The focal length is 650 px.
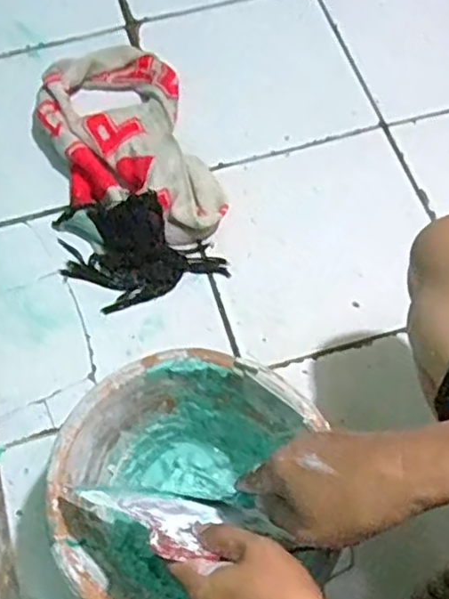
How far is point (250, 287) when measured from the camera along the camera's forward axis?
2.710 feet

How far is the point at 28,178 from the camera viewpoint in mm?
913

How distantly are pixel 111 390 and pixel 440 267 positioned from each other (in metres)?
0.30

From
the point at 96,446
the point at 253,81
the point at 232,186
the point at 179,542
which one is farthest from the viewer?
the point at 253,81

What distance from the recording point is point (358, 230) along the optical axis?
85.5 cm

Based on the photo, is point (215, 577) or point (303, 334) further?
point (303, 334)

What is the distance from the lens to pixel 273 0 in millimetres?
1075

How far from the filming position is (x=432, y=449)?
0.38m

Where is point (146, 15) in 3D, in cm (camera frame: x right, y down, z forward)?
(-12.3, -44.3, 104.7)

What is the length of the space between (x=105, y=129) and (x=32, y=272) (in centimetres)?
21.9

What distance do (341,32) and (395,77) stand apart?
0.12 meters

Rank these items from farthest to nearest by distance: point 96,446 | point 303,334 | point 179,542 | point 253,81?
point 253,81 > point 303,334 > point 96,446 > point 179,542

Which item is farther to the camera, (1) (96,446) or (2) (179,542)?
(1) (96,446)

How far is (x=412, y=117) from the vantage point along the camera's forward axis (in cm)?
93.9

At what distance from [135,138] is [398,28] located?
0.45 meters

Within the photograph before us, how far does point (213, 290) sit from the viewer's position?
814mm

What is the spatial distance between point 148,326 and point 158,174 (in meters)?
0.20

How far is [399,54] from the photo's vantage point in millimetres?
1003

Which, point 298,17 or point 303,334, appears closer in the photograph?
point 303,334

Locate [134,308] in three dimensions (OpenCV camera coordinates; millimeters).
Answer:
(-113, 11, 816)

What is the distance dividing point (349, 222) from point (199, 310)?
0.23 metres

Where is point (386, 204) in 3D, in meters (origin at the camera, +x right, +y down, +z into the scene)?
(0.210, -0.123, 0.864)

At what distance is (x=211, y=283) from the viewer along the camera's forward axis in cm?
81.7
